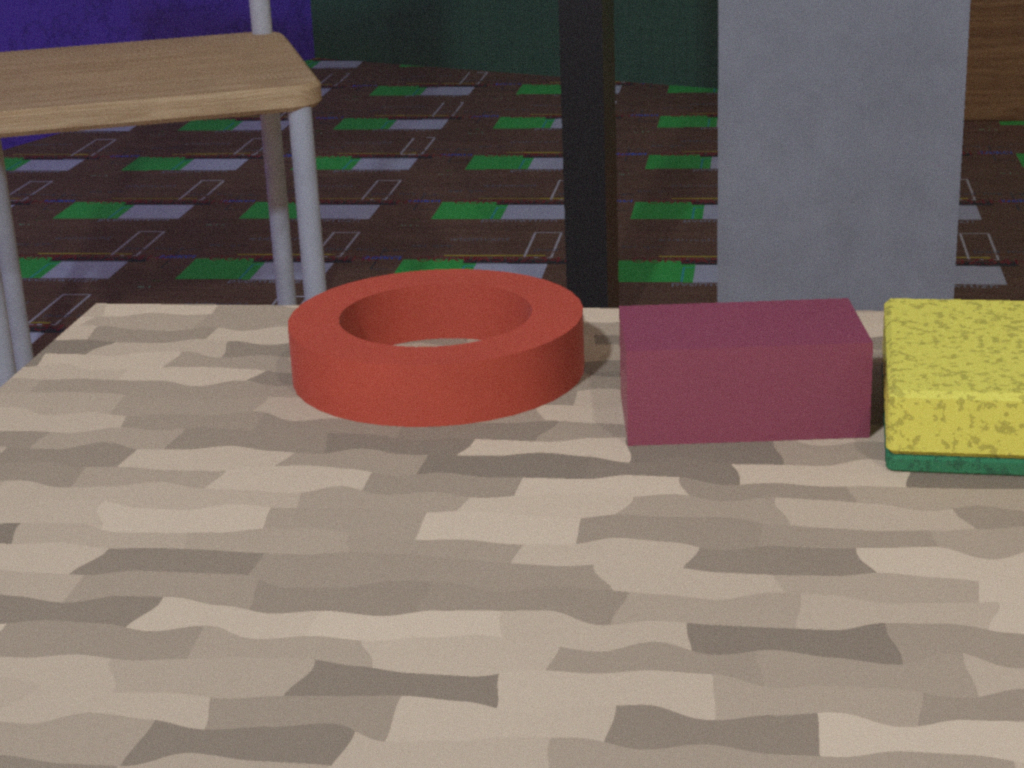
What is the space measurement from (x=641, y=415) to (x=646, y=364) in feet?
0.06

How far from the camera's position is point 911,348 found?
602 mm

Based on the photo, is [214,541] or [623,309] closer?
[214,541]

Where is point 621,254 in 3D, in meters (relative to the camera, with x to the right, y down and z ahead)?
(0.185, -0.219, 2.900)

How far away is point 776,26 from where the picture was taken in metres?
1.79

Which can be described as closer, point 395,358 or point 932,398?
point 932,398

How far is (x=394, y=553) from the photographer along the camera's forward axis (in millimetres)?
534

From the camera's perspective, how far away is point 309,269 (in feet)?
6.88

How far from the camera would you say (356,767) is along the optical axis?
0.42 metres

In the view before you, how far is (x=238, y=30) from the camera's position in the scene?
4440 mm

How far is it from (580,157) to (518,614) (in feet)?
6.17

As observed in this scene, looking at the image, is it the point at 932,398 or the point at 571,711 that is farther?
the point at 932,398

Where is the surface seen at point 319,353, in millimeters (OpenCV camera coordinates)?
(-71, -11, 637)

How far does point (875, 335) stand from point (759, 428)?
121 mm

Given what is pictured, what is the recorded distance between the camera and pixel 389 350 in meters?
0.64

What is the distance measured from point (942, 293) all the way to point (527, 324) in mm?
1299

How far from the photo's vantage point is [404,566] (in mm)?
526
